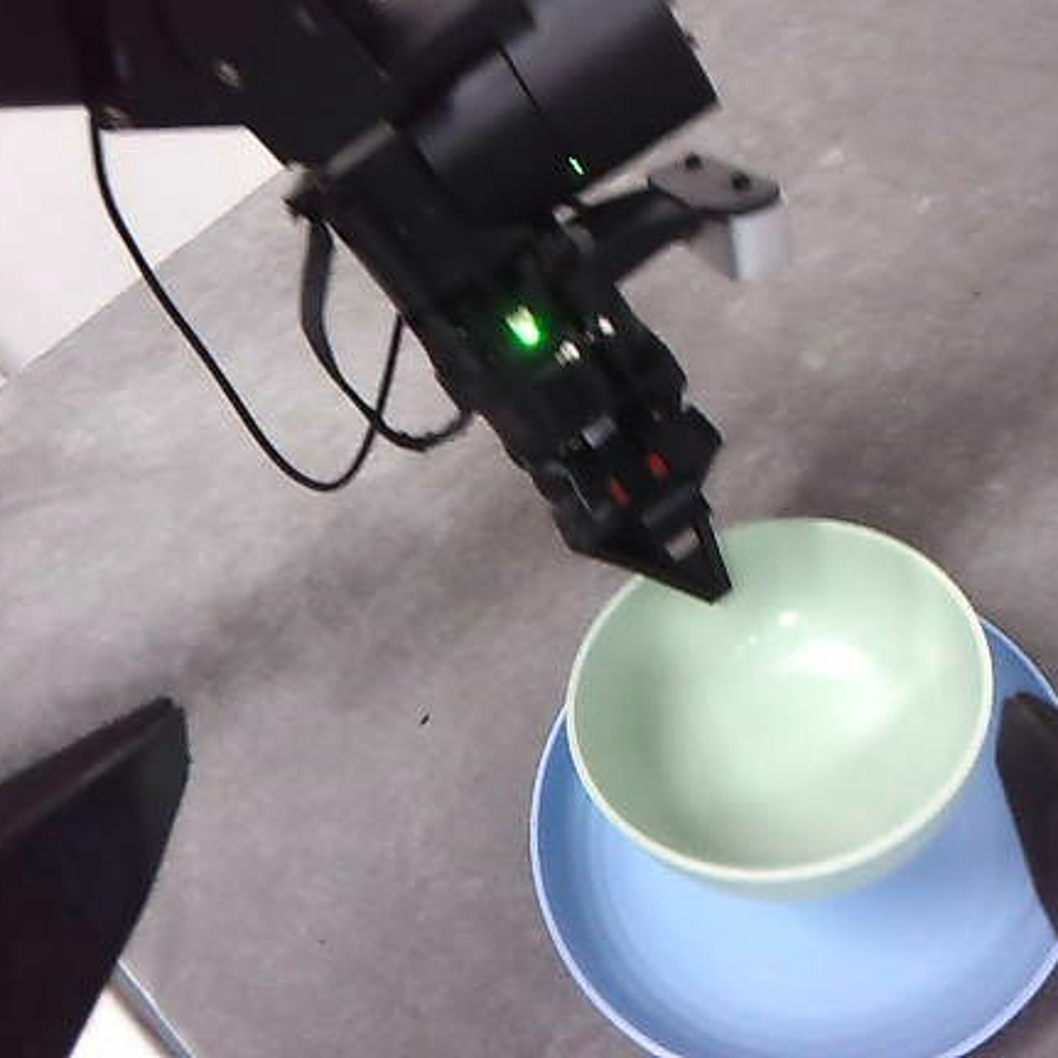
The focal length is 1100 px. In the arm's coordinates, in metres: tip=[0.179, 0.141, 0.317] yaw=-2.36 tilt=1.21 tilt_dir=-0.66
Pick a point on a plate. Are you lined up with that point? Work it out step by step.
Plate: pixel (597, 921)
Going straight down, the gripper lands: below the image
Gap right in the image ≈ -0.087 m
Gap up in the image ≈ 0.111 m
Image right, in the arm's axes = (cos(yaw), sin(yaw)) = (cos(-2.36), sin(-2.36)) = (-0.710, -0.704)
Image up, in the arm's axes = (-sin(yaw), cos(yaw)) = (0.704, -0.710)
Move = gap right × image right + gap up × image up = -0.087 × (-0.710, -0.704) + 0.111 × (0.704, -0.710) = (0.140, -0.018) m
Goal = tip + move = (0.179, 0.141) + (0.140, -0.018) = (0.319, 0.123) m
Distance to move = √(0.140² + (-0.018)²) = 0.141 m
Lined up (within 0.02 m)? 0.141 ≥ 0.02, so no
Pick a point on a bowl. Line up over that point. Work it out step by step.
Bowl: pixel (779, 703)
Going straight down, the gripper lands: below the image
Gap right in the image ≈ -0.007 m
Gap up in the image ≈ 0.163 m
Image right, in the arm's axes = (cos(yaw), sin(yaw)) = (cos(-2.36), sin(-2.36)) = (-0.710, -0.704)
Image up, in the arm's axes = (-sin(yaw), cos(yaw)) = (0.704, -0.710)
Move = gap right × image right + gap up × image up = -0.007 × (-0.710, -0.704) + 0.163 × (0.704, -0.710) = (0.120, -0.111) m
Goal = tip + move = (0.179, 0.141) + (0.120, -0.111) = (0.299, 0.030) m
Distance to move = √(0.120² + (-0.111)²) = 0.163 m
Lined up before moving (within 0.02 m)? 0.163 ≥ 0.02, so no
